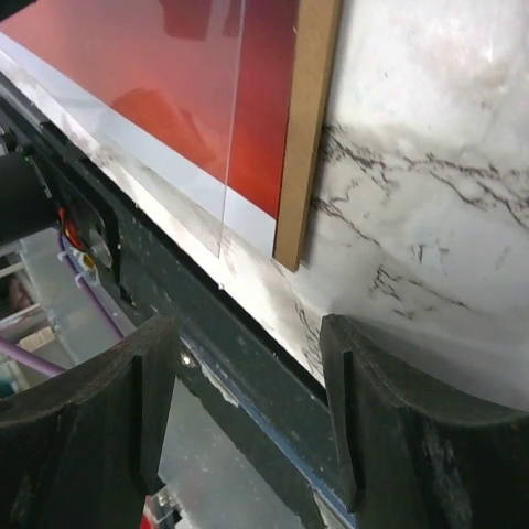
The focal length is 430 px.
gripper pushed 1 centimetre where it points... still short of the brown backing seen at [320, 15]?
yes
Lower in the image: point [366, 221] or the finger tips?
the finger tips
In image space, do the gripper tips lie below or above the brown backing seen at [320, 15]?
below
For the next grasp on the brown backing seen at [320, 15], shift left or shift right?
right
